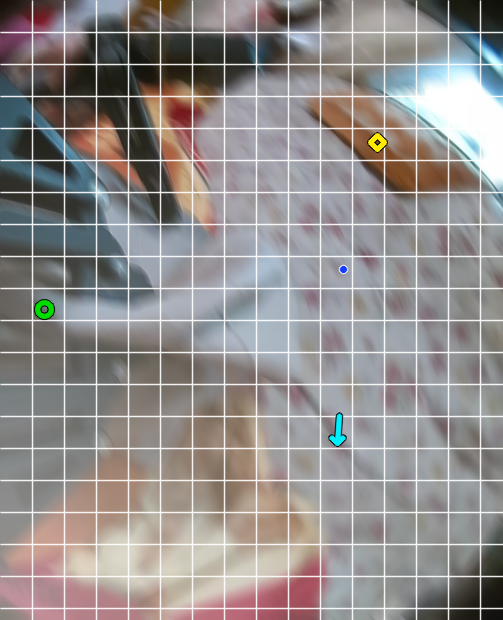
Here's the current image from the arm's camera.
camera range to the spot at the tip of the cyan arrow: 21.3 centimeters
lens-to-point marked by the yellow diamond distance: 29.4 centimeters
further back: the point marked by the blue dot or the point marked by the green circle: The point marked by the blue dot
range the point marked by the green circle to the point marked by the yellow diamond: 51.4 centimeters
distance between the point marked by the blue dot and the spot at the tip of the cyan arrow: 21.5 centimeters
